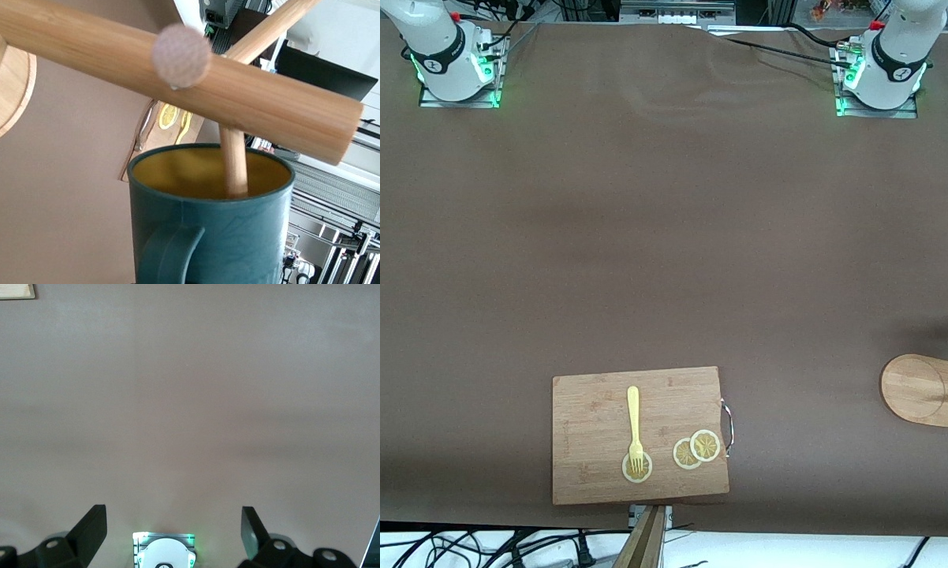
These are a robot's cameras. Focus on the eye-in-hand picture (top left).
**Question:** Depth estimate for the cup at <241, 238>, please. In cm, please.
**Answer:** approximately 13.9 cm

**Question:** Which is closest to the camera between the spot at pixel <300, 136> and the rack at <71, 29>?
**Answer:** the spot at pixel <300, 136>

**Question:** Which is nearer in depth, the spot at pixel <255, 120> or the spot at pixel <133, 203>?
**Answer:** the spot at pixel <255, 120>

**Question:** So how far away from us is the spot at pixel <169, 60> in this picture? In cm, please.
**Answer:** approximately 12.6 cm

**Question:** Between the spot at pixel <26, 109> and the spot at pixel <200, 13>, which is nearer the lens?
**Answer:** the spot at pixel <26, 109>

